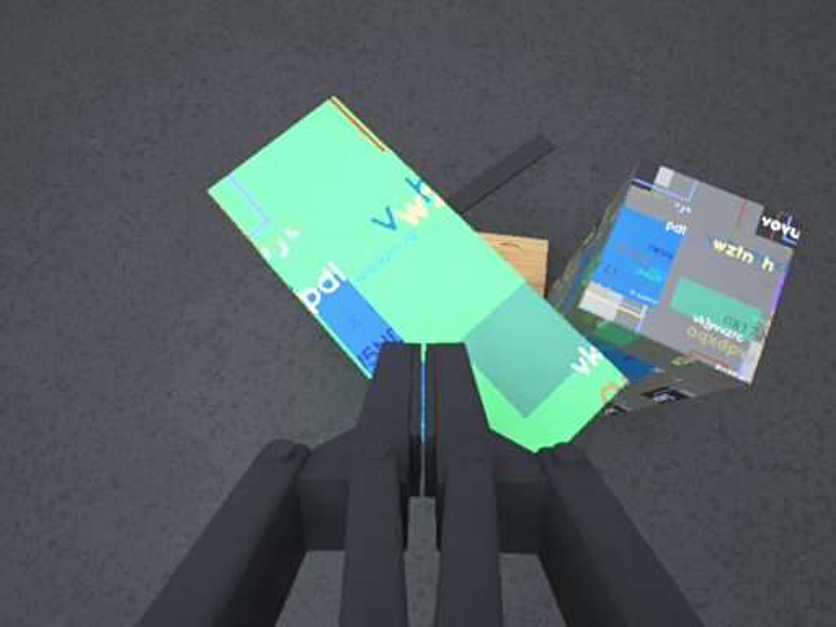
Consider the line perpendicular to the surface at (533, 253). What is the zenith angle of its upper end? 0 degrees.
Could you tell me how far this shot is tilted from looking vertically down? 16 degrees.
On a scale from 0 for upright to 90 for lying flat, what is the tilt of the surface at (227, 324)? 90 degrees.
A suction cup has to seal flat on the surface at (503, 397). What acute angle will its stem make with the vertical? 0 degrees.
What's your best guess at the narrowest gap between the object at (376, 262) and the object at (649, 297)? 2.0 centimeters.
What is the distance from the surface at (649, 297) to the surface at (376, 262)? 11.5 centimeters.
